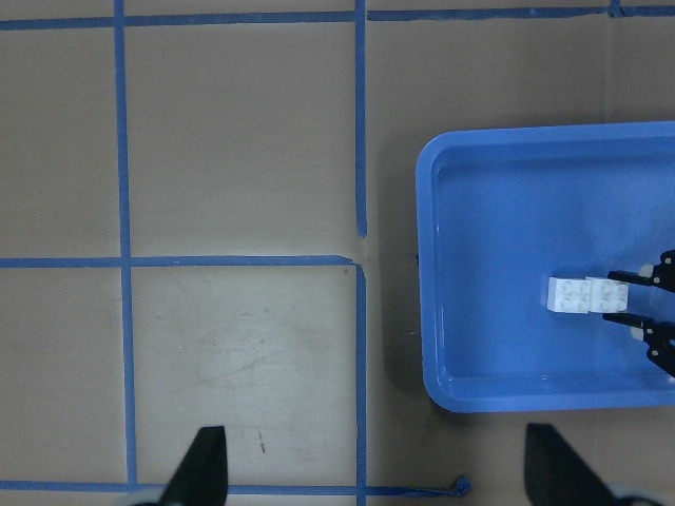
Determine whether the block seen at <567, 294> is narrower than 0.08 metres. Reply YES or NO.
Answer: YES.
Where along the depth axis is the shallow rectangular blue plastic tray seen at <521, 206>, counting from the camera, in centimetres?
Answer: About 48 centimetres from the camera.
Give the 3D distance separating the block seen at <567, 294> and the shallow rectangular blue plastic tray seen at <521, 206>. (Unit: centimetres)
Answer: Somewhere around 10 centimetres.
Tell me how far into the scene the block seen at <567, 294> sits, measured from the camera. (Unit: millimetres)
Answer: About 467 millimetres from the camera.
